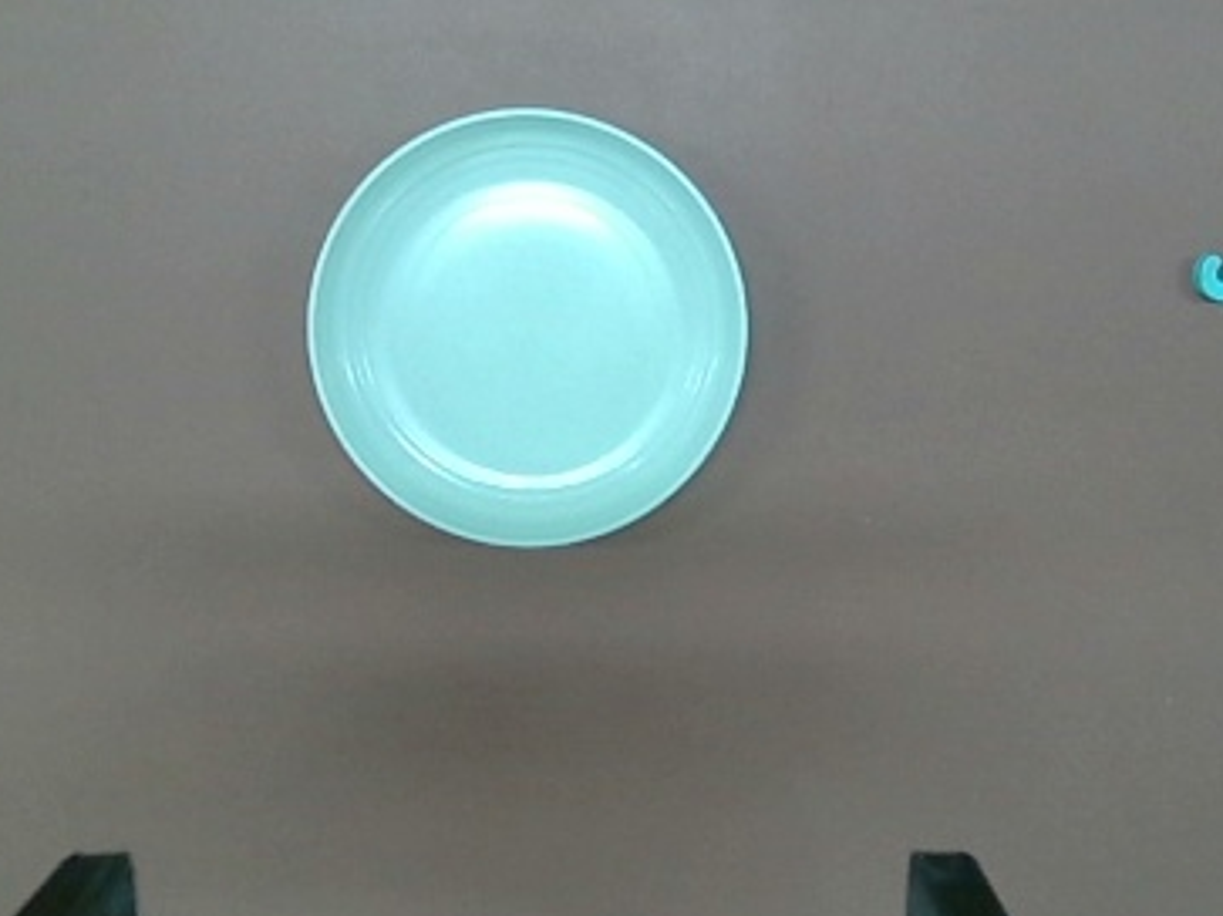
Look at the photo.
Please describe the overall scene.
A round, light turquoise plate rests on a plain grey-brown surface. A small blue object is partly visible at the right edge, and two dark gripper fingertips appear at the bottom corners of the view.
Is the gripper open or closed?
The gripper is open.
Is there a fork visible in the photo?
No, there is no fork visible in the photo.
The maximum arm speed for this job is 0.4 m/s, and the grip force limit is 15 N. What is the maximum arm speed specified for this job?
0.4 m/s.
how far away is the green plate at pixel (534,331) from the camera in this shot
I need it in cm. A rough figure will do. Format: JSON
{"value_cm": 61}
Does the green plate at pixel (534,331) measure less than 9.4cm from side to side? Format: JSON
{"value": false}
